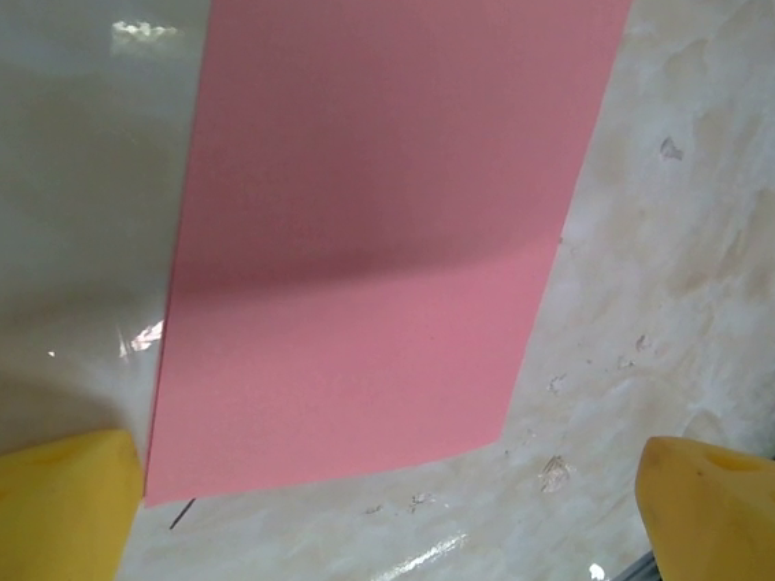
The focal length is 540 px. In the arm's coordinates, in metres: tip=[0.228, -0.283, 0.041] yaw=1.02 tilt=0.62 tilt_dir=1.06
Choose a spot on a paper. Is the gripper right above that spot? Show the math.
Paper: at (401, 87)
Spot straight below the gripper: (312, 378)
Offset right in the picture ~ 0.022 m
Offset up in the picture ~ 0.058 m
Picture right, in the arm's axes = (cos(yaw), sin(yaw)) = (cos(1.02), sin(1.02)) = (0.523, 0.852)
Picture up, in the arm's axes = (-sin(yaw), cos(yaw)) = (-0.852, 0.523)
Move = offset right * picture right + offset up * picture up = 0.022 * (0.523, 0.852) + 0.058 * (-0.852, 0.523) = (-0.038, 0.049) m
New position = tip + move = (0.228, -0.283) + (-0.038, 0.049) = (0.190, -0.234) m
Length of the move = sqrt((-0.038)**2 + 0.049**2) = 0.062 m
Lined up (within 0.02 m)? 0.062 >= 0.02, so no
